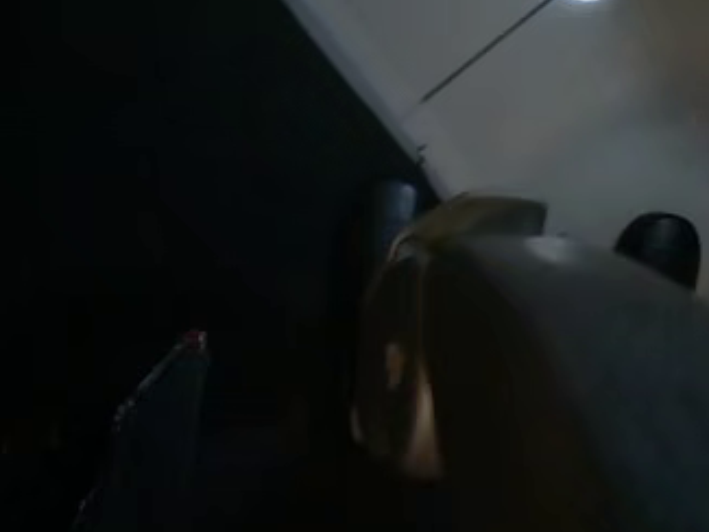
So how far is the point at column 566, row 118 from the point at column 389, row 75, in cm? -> They're about 13.0 centimeters apart.
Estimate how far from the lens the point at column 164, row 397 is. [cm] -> 9.5 centimeters, roughly.
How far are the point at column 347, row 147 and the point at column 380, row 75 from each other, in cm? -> Straight line: 5.4 centimeters.
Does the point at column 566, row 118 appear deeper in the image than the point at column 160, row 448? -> Yes
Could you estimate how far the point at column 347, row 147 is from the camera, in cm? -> Estimated at 60.1 centimeters.
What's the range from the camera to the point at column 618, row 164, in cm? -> Roughly 62.4 centimeters.
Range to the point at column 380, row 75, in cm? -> Its depth is about 60.3 centimeters.
